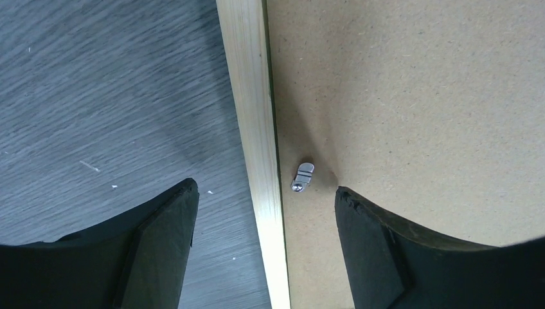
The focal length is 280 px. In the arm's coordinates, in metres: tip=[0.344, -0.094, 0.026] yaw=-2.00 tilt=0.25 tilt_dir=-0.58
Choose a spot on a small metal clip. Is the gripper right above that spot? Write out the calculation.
Small metal clip: at (305, 170)
Going straight down, the gripper lands at: (266, 189)
Gap right in the image ≈ 0.021 m
Gap up in the image ≈ 0.009 m
Image right, in the arm's axes = (cos(yaw), sin(yaw)) = (cos(-2.00), sin(-2.00)) = (-0.416, -0.909)
Image up, in the arm's axes = (-sin(yaw), cos(yaw)) = (0.909, -0.416)
Move = gap right × image right + gap up × image up = 0.021 × (-0.416, -0.909) + 0.009 × (0.909, -0.416) = (-0.001, -0.023) m
Goal = tip + move = (0.344, -0.094) + (-0.001, -0.023) = (0.343, -0.117) m
Length of the move = √((-0.001)² + (-0.023)²) = 0.023 m
Lined up (within 0.02 m)? 0.023 ≥ 0.02, so no
